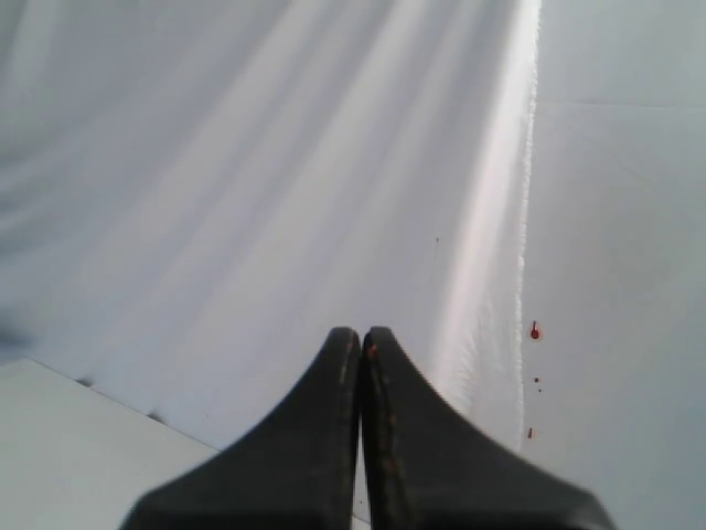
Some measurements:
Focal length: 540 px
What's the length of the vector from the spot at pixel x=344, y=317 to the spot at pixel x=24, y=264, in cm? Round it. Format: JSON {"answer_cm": 71}
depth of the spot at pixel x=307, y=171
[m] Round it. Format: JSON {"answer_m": 0.70}
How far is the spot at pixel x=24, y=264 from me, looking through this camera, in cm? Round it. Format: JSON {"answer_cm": 107}
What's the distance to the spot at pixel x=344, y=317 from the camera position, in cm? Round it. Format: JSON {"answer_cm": 73}
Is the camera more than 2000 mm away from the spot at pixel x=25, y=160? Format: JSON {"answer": false}
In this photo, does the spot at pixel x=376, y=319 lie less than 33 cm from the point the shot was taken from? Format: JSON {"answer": false}
